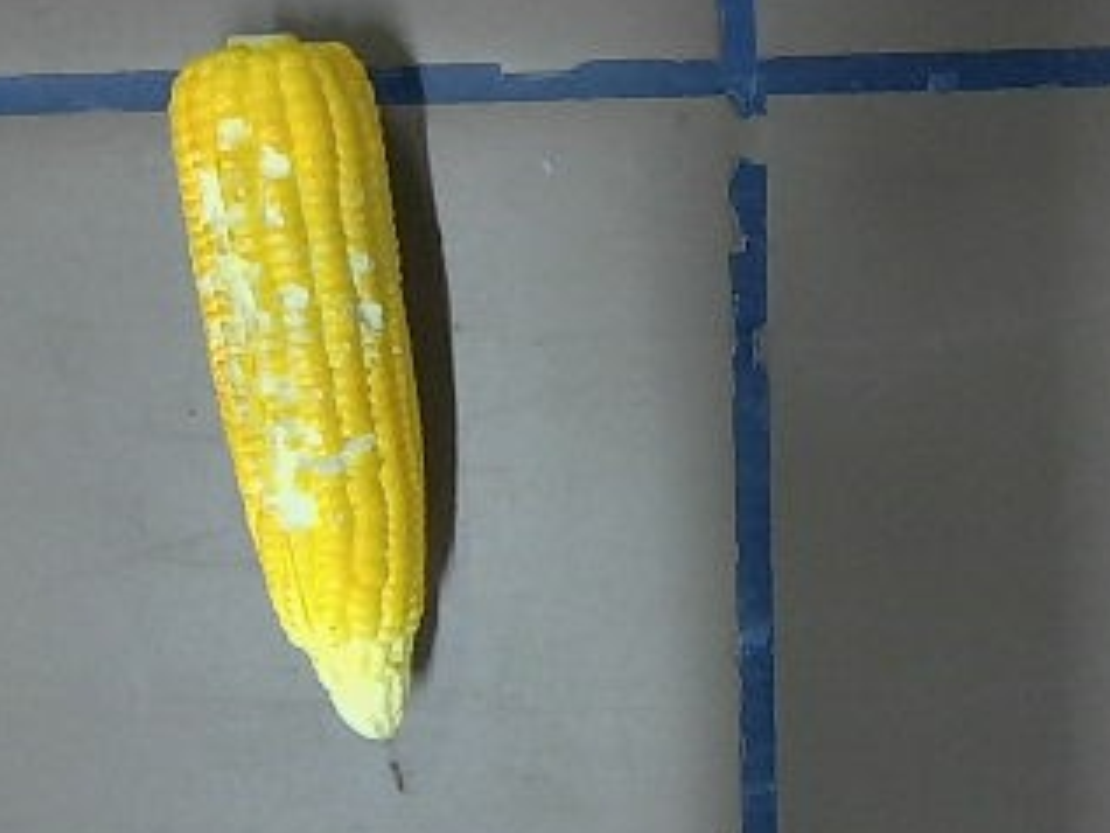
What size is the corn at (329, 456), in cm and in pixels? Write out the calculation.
Actual span ≈ 18.3 cm
Endpoints: (259, 39), (376, 736)
Span in the image = sqrt((376 - 259)^2 + (736 - 39)^2) = 707 px
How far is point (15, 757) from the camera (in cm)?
46.0
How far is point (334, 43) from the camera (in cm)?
39.6
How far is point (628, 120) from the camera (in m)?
0.427
